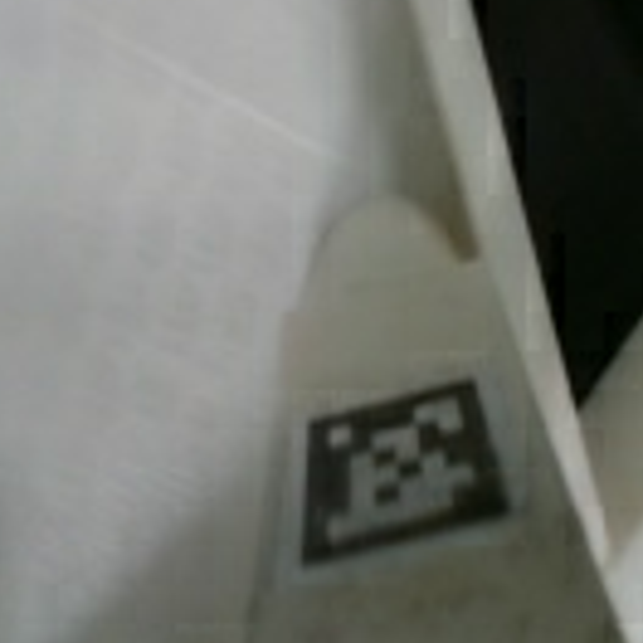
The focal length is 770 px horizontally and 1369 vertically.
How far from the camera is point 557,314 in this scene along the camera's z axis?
0.455 ft

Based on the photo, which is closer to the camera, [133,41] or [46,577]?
[133,41]

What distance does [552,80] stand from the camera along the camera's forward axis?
13.1cm

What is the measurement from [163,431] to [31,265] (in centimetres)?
2.6

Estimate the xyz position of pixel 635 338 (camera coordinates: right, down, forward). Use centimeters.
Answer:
(5.7, 0.2, 13.7)

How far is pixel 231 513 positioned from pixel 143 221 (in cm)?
3.2

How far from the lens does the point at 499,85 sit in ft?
0.432

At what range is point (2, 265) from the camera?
0.129 metres

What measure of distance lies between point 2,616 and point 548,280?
0.104 m

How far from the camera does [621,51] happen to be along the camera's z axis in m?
0.128

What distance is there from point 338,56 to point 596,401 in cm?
6.1

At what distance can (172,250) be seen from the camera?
0.416 feet

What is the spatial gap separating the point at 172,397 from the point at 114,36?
3.4 cm

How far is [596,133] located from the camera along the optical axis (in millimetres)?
132

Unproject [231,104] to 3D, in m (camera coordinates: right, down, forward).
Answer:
(-0.014, -0.019, 0.121)

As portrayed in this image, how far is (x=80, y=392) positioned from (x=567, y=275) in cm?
8.6

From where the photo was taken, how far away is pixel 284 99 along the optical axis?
0.394ft

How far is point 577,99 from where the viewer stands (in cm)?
13.1

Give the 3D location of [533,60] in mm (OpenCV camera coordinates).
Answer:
(37, -25, 130)
